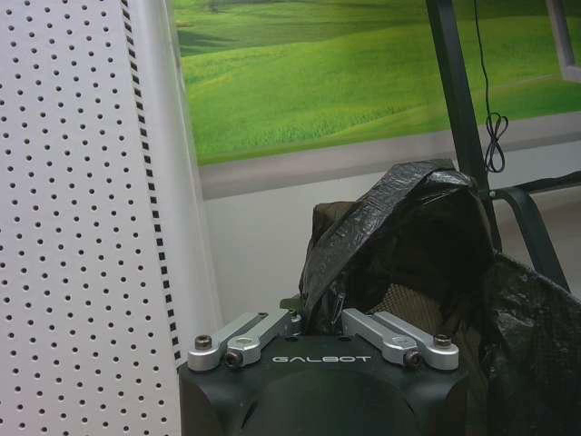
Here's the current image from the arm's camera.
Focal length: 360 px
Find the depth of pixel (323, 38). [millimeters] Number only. 937
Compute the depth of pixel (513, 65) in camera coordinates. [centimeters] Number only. 100.2
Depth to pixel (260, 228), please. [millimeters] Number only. 882
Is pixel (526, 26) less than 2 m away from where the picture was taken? yes
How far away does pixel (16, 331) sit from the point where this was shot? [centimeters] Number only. 32.4
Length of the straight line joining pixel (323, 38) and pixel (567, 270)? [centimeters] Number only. 91.4
